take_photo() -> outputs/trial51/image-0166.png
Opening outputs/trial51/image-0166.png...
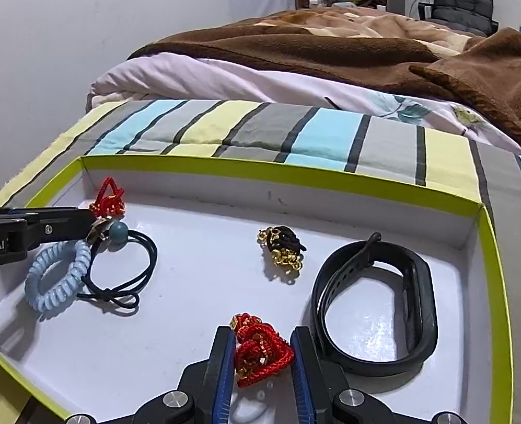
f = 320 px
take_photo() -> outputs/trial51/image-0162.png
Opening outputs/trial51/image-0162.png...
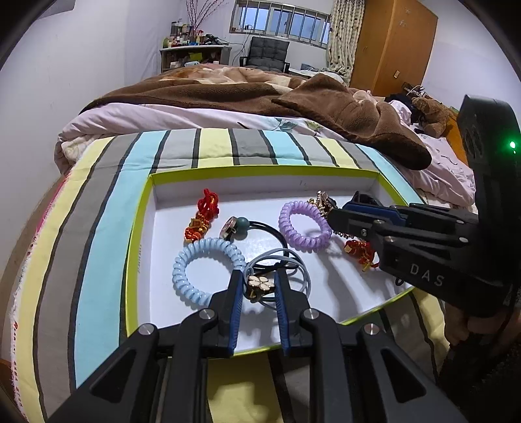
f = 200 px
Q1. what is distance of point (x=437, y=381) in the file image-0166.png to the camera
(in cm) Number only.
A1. 10.7

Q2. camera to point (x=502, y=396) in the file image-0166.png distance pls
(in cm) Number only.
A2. 7.3

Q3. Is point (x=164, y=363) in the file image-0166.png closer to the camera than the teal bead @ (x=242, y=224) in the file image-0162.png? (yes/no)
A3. yes

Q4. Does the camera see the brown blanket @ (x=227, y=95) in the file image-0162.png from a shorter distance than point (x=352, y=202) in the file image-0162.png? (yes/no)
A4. no

